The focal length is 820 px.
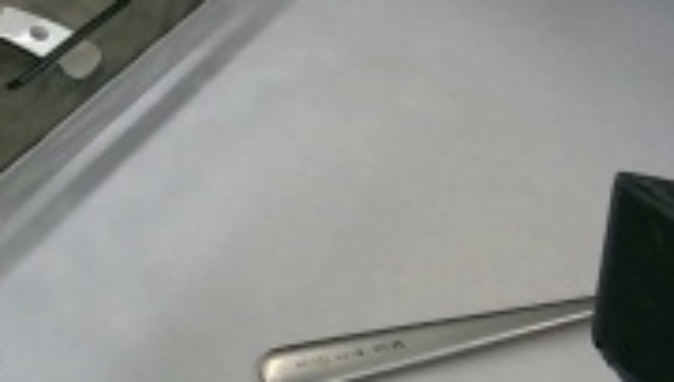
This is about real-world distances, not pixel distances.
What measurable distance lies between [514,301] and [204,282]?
0.289ft

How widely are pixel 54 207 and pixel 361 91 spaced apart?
110 millimetres

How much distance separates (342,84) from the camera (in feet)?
0.92

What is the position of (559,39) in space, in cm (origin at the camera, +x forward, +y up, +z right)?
(31.6, 5.7, 8.2)

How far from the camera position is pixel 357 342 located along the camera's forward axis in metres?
0.22

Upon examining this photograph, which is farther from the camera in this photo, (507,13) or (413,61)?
(507,13)

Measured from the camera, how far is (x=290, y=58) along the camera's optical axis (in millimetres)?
282

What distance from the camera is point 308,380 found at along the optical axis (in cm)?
21.1

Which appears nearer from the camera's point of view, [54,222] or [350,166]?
[54,222]

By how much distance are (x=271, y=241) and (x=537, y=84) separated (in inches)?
4.76

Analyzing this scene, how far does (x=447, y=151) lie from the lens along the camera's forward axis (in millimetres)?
270

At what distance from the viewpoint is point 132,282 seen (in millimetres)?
218

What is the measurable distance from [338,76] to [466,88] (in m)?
0.04

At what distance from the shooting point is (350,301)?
0.23 metres

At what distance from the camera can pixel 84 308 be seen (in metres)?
0.21

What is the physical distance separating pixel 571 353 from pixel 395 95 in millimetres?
101

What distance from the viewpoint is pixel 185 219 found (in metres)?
0.23

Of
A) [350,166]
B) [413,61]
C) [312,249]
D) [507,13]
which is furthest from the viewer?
[507,13]

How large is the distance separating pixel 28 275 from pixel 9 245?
11 millimetres

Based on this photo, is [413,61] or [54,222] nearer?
[54,222]

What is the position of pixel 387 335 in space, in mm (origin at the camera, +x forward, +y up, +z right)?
(223, -39, 13)

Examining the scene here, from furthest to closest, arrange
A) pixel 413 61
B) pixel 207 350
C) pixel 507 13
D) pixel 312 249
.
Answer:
pixel 507 13 > pixel 413 61 > pixel 312 249 > pixel 207 350

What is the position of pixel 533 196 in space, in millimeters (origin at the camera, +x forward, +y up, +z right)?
(265, -2, 60)
